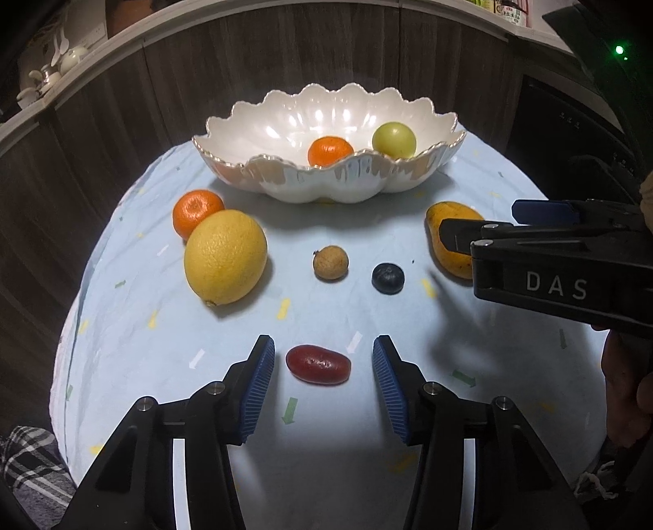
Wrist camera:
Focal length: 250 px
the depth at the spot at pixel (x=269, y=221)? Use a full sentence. In camera coordinates, the spot at pixel (x=269, y=221) has a depth of 0.210 meters.
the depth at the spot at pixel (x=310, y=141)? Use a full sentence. In camera coordinates, the spot at pixel (x=310, y=141) has a depth of 0.303 meters.
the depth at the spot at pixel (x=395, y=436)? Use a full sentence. In camera coordinates, the spot at pixel (x=395, y=436) has a depth of 0.104 meters.
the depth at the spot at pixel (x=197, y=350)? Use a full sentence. In camera coordinates, the spot at pixel (x=197, y=350) has a depth of 0.138 meters.
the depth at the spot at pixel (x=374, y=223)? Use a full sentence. In camera coordinates, the spot at pixel (x=374, y=223) has a depth of 0.201 meters.
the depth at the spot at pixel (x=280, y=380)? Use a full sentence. In camera coordinates, the spot at pixel (x=280, y=380) has a depth of 0.127 meters.
